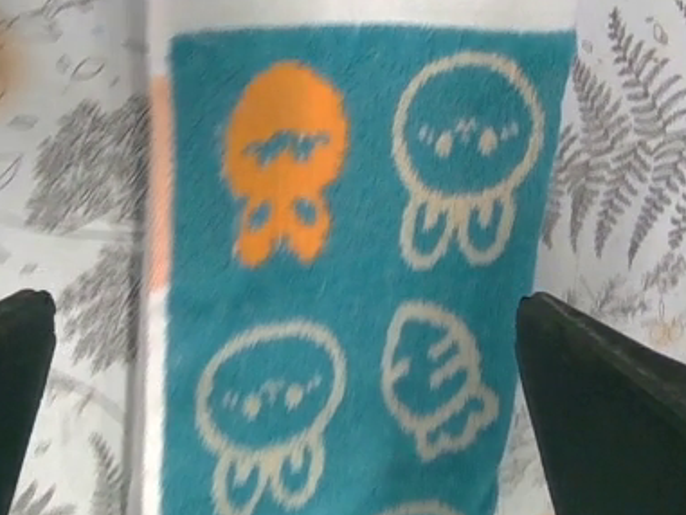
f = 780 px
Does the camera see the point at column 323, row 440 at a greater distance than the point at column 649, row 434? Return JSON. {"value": true}
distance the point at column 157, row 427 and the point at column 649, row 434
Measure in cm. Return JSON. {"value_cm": 17}
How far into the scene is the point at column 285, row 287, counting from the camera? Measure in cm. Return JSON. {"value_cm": 23}
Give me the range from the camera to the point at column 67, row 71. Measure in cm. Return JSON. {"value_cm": 20}
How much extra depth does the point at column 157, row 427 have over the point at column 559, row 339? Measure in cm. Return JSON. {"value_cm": 10}
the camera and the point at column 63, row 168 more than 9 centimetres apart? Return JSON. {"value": true}
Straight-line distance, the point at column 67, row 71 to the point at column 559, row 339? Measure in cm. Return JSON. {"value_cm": 14}
